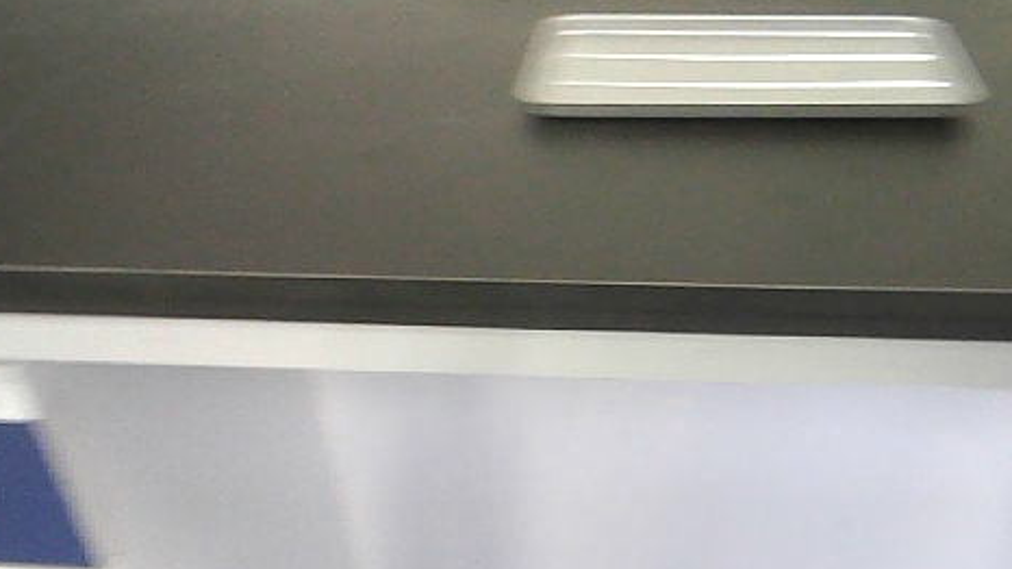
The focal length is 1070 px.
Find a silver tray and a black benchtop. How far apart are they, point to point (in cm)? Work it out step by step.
Silver tray: at (589, 64), depth ≈ 62.7 cm
Black benchtop: at (198, 114), depth ≈ 58.4 cm
Offset in the image plane ≈ 21.7 cm
Depth offset = 62.7 − 58.4 = 4.3 cm
Straight-line distance = √(offset in the image plane² + depth offset²) = √(21.7² + 4.3²) = 22.1 cm
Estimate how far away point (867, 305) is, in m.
0.42
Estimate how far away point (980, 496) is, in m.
0.99
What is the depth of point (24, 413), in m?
0.54
